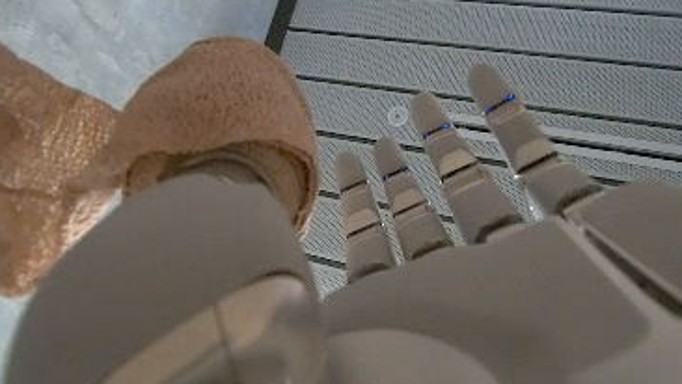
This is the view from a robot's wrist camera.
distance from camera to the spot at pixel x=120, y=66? The spot at pixel x=120, y=66 lies at roughly 3.5 feet from the camera.
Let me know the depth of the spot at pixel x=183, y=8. The spot at pixel x=183, y=8 appears at a camera distance of 4.0 feet.
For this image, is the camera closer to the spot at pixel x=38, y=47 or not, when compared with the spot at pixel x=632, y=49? Yes.
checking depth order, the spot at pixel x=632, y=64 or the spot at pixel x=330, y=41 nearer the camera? In the depth comparison of the spot at pixel x=632, y=64 and the spot at pixel x=330, y=41, the closer one is the spot at pixel x=632, y=64.
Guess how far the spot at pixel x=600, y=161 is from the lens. The camera's distance to the spot at pixel x=600, y=161 comes out to 4.1 feet.
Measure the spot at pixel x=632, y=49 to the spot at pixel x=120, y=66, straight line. The distance from the spot at pixel x=632, y=49 to the spot at pixel x=120, y=66 is 5.2 feet.
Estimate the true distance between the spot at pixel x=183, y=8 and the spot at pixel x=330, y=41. The real-world distance between the spot at pixel x=183, y=8 and the spot at pixel x=330, y=41 is approximately 1.9 feet.
